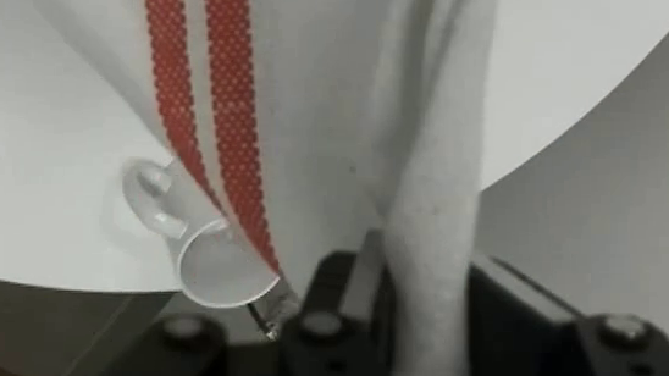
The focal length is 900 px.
From the camera's point of view, is pixel 36,138 or pixel 432,344 farther away? Tell me briefly. Pixel 36,138, by depth.
Could you estimate how far pixel 433,195 is from the camera? Tell me briefly. Depth: 15.4 centimeters.
i need the depth for pixel 202,337
Tell me briefly. 12.5 centimeters or so.
Say which is nearer to the lens: pixel 541,187 or pixel 82,83. Tell me briefly. Pixel 82,83, by the look of it.
How much distance separates the camera from pixel 519,195? Tell me briefly. Looks like 121.4 centimeters.
